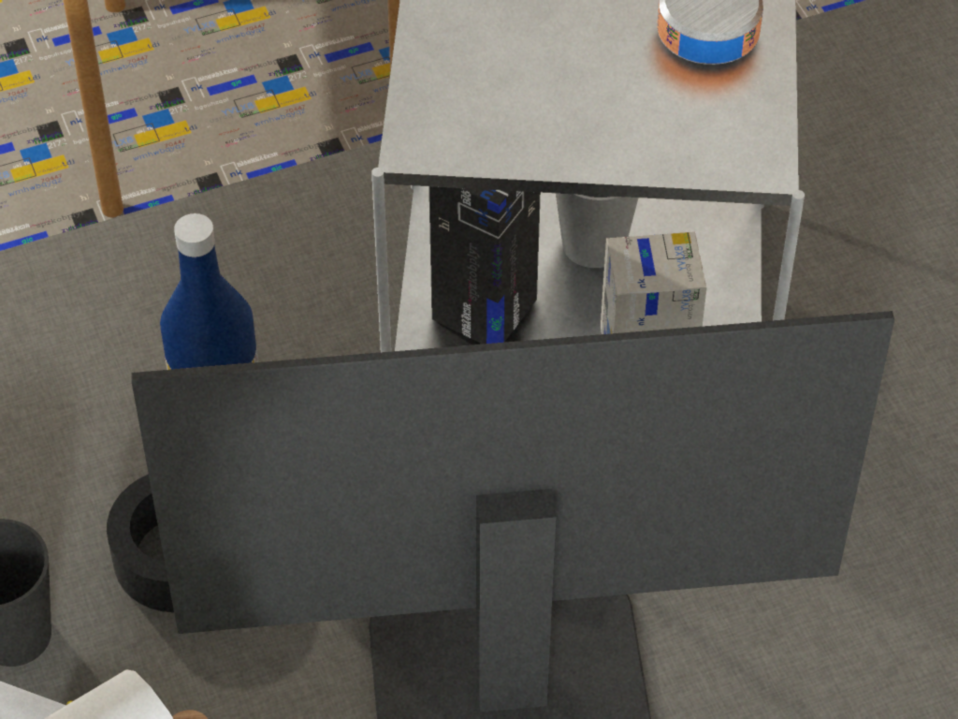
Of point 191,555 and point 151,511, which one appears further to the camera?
point 151,511

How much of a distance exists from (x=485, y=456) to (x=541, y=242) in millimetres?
568

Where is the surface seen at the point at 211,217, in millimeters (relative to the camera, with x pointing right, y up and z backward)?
(-254, 135, -2260)

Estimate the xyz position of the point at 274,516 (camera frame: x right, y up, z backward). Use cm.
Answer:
(-14.8, -11.3, -171.9)

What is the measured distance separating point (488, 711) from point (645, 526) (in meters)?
0.242

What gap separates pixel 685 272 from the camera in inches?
80.25

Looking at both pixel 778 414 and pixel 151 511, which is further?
pixel 151 511

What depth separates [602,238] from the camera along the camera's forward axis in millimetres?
2163

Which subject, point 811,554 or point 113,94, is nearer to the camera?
point 811,554

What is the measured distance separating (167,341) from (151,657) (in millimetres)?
264

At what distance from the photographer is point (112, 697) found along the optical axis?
4.070 feet

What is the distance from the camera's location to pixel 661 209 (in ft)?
7.380

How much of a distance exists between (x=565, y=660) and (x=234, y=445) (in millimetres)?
430

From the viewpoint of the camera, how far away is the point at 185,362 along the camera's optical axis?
6.332 feet

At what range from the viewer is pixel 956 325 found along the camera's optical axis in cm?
218.0

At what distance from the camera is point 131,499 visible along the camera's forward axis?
6.565ft

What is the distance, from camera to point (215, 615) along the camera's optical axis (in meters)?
1.814

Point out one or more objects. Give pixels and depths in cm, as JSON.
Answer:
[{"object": "box", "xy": [652, 284], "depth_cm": 203.0}]
